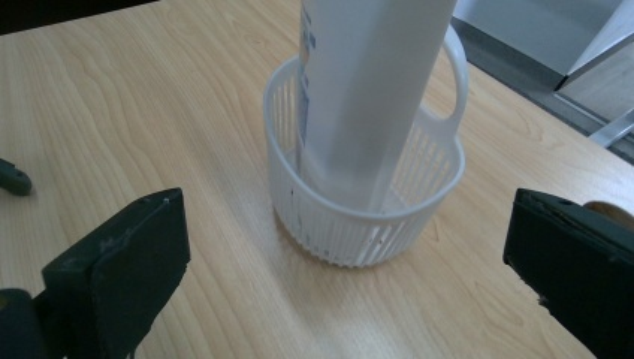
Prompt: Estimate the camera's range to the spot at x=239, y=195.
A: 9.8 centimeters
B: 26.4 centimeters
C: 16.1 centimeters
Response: B

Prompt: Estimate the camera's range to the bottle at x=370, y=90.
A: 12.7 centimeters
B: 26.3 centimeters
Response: A

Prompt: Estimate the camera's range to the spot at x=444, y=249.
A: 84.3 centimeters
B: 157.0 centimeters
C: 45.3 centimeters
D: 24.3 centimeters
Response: D

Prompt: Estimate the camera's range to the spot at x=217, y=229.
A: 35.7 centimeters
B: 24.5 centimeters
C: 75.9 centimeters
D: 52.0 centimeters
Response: B

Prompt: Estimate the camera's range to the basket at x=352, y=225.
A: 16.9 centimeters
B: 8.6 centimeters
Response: A

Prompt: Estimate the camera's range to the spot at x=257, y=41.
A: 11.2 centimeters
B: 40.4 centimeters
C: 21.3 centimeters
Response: B

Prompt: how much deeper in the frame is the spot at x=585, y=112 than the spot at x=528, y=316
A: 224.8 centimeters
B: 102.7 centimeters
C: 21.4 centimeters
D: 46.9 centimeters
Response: B

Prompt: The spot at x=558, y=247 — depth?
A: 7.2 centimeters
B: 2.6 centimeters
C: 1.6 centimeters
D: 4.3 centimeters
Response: A

